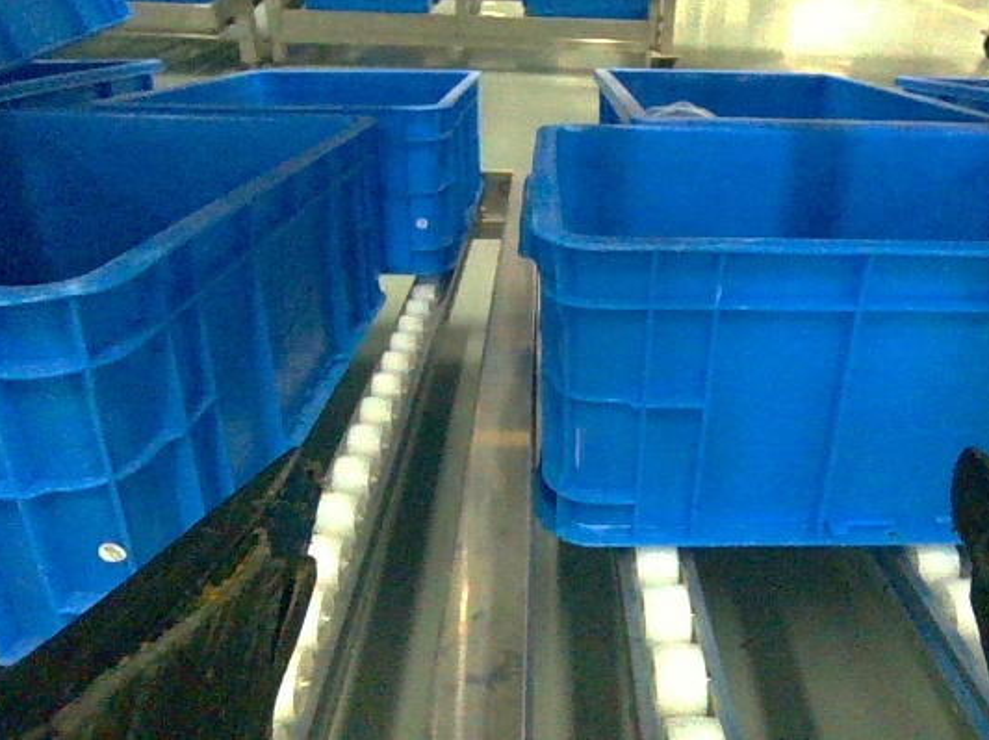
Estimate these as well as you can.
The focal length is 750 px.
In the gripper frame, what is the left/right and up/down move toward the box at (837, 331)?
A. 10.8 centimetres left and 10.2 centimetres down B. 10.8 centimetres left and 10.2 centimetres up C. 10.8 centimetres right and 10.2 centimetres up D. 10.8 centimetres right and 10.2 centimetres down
D. 10.8 centimetres right and 10.2 centimetres down

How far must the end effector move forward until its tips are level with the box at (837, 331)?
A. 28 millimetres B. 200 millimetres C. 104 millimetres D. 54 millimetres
B. 200 millimetres

